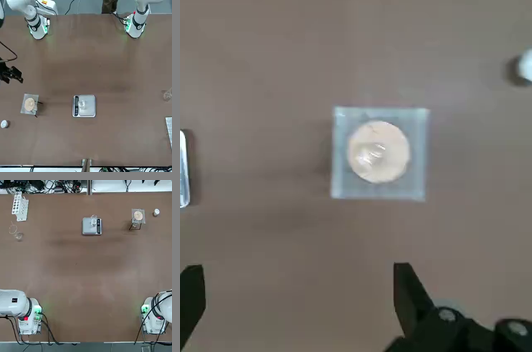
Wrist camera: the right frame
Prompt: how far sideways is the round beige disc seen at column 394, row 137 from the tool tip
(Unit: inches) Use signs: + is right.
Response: 4.2

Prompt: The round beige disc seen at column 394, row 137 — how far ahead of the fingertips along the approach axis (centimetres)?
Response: 28.5

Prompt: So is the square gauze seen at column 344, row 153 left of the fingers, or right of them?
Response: right

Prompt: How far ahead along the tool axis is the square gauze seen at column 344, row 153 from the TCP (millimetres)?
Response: 297

